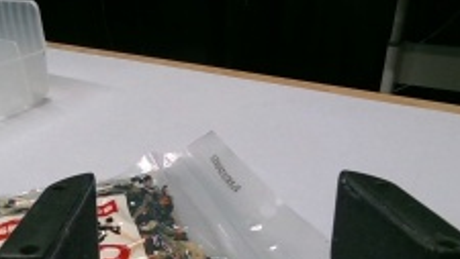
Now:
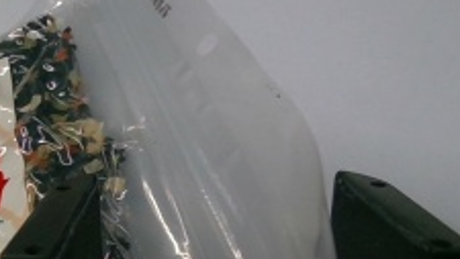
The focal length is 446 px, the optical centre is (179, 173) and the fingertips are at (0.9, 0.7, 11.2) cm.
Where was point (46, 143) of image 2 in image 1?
[162, 251]
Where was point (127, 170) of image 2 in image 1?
out of view
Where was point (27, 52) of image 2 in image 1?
[135, 194]
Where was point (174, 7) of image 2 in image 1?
[243, 186]
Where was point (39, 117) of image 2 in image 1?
[157, 234]
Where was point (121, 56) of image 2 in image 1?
[202, 210]
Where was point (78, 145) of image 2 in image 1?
[186, 255]
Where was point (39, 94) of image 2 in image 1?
[154, 221]
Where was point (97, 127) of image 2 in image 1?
[196, 247]
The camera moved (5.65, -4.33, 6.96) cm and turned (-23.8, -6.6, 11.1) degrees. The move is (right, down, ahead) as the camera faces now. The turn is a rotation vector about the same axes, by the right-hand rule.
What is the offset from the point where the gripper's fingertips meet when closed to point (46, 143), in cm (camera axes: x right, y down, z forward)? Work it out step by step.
In image 1: (162, 251)
Lens distortion: small
With the camera's turn undone = (162, 251) rotated by (23.8, 6.6, -11.1) degrees = (211, 60)
Disparity in x = 211 - 46 = 165 px
Pixels from centre = 211 - 179 = 32 px
Depth = (focal length * move right - pixels from centre * move ahead) / disparity = (446 * 5.65 - 32 * 6.96) / 165 = (2519.9 - 222.72) / 165 = 2297.18 / 165 = 13.9 cm
Right of the camera = (x - centre x) * depth / focal length = (46 - 179) * 13.9 / 446 = -4.1 cm
Down from the camera = (y - centre y) * depth / focal length = (143 - 173) * 13.9 / 446 = -0.9 cm
Offset = (right, down, depth) - fingertips = (-4.1, -0.9, 13.9) - (0.9, 0.7, 11.2) = (-5.0, -1.6, 2.7) cm
Between the fingers? no
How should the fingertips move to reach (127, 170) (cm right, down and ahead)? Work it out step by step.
In image 1: out of view, so can't triangulate
Depth by eye ~ 11.6 cm
Right of the camera = (x - centre x) * depth / focal length = (127 - 179) * 11.6 / 446 = -1.4 cm
Down from the camera = (y - centre y) * depth / focal length = (170 - 173) * 11.6 / 446 = -0.1 cm
Offset = (right, down, depth) - fingertips = (-1.4, -0.1, 11.6) - (0.9, 0.7, 11.2) = (-2.3, -0.8, 0.4) cm
Between the fingers? maybe
